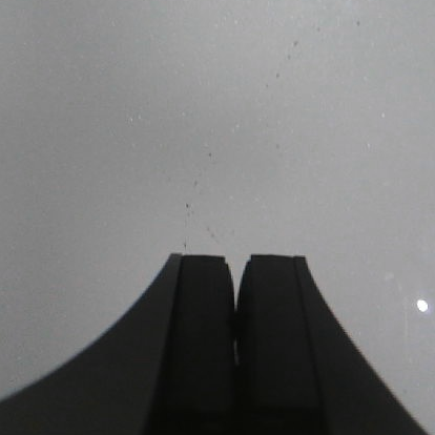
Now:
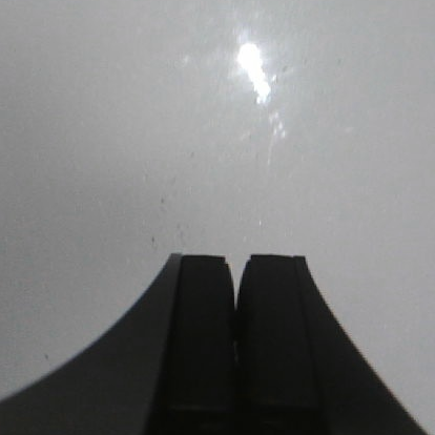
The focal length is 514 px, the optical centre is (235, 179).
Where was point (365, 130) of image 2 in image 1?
[390, 93]
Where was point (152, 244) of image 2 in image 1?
[180, 252]
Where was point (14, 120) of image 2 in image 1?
[23, 143]
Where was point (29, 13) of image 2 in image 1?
[9, 21]
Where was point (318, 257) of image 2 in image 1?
[353, 246]
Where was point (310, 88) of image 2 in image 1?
[320, 52]
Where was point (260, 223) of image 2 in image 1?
[285, 216]
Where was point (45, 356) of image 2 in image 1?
hidden
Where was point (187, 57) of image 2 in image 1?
[178, 40]
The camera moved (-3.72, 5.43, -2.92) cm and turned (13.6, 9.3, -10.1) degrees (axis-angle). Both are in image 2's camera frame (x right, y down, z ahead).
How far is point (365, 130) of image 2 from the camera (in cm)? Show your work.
In image 1: (390, 93)
Lens distortion: small
Corrected for the turn = (390, 93) rotated by (-13.6, -9.3, 10.1) degrees = (303, 236)
Disparity in y = 236 - 130 = 106 px
Pixels from centre = 236 - 179 = 57 px
Depth = (focal length * move down - pixels from centre * move ahead) / disparity = (514 * 5.43 - 57 * (-2.92)) / 106 = (2791.02 - (-166.44)) / 106 = 2957.46 / 106 = 27.9 cm
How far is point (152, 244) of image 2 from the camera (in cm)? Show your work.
In image 1: (180, 252)
Lens distortion: small
Corrected for the turn = (180, 252) rotated by (-13.6, -9.3, 10.1) degrees = (62, 368)
Disparity in y = 368 - 244 = 124 px
Pixels from centre = 368 - 179 = 189 px
Depth = (focal length * move down - pixels from centre * move ahead) / disparity = (514 * 5.43 - 189 * (-2.92)) / 124 = (2791.02 - (-551.88)) / 124 = 3342.9 / 124 = 27.0 cm
